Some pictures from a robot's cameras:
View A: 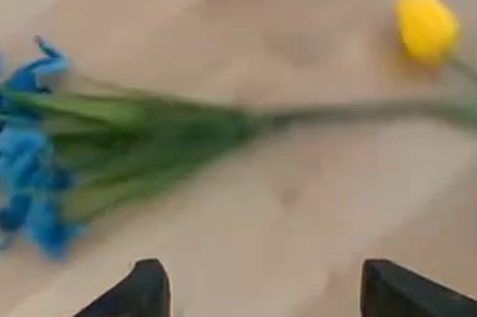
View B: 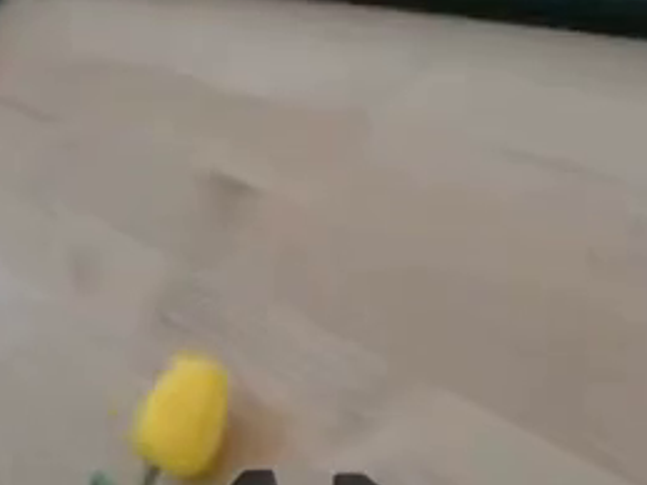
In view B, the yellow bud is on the left.
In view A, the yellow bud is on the right.
